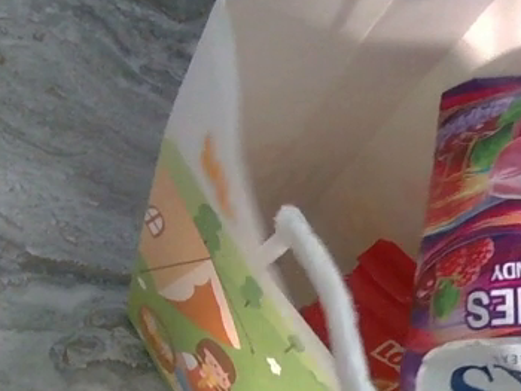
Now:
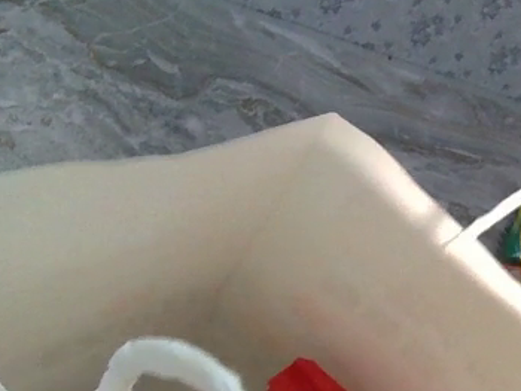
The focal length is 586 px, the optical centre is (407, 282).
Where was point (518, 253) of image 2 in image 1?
out of view
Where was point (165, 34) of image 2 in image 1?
out of view
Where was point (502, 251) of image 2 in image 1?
hidden
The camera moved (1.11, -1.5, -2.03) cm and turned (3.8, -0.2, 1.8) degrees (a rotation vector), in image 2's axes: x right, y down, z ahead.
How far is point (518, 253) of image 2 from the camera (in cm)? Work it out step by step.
Same point in image 1: out of view, so can't triangulate
Estimated depth ≈ 58.7 cm
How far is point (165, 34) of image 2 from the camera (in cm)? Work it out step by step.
Same point in image 1: out of view, so can't triangulate
Estimated depth ≈ 53.4 cm
